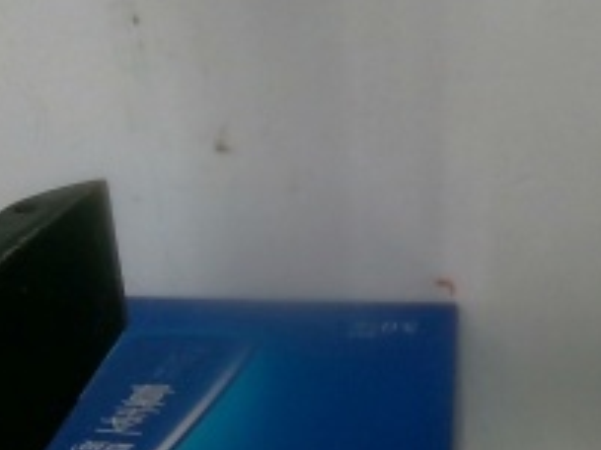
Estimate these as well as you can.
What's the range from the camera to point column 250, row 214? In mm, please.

It's roughly 345 mm from the lens.

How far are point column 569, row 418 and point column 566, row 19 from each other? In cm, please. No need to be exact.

I'd say 21 cm.

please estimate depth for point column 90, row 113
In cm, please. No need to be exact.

Roughly 35 cm from the viewpoint.

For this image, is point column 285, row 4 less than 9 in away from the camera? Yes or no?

no

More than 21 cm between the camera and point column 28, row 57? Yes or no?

yes

